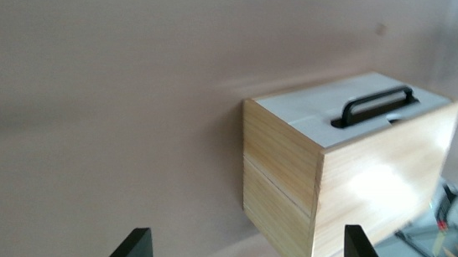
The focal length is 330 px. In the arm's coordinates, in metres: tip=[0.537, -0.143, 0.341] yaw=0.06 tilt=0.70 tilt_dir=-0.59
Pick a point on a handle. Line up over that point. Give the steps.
Handle: at (378, 95)
Going straight down, the gripper lands at: (113, 58)
Gap right in the image: about 0.353 m
Gap up in the image: about -0.098 m
Image right, in the arm's axes = (cos(yaw), sin(yaw)) = (cos(0.06), sin(0.06)) = (0.998, 0.060)
Image up, in the arm's axes = (-sin(yaw), cos(yaw)) = (-0.060, 0.998)
Move = gap right * image right + gap up * image up = 0.353 * (0.998, 0.060) + (-0.098) * (-0.060, 0.998) = (0.358, -0.077) m
Goal = tip + move = (0.537, -0.143) + (0.358, -0.077) = (0.895, -0.220) m
Length of the move = sqrt(0.358^2 + (-0.077)^2) = 0.366 m
Lined up already (within 0.02 m)? 0.366 >= 0.02, so no
